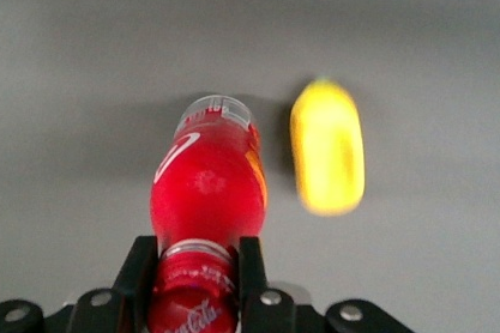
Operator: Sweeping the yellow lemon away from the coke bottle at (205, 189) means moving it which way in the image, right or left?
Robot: right
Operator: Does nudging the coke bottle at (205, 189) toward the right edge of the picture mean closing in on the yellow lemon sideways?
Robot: yes
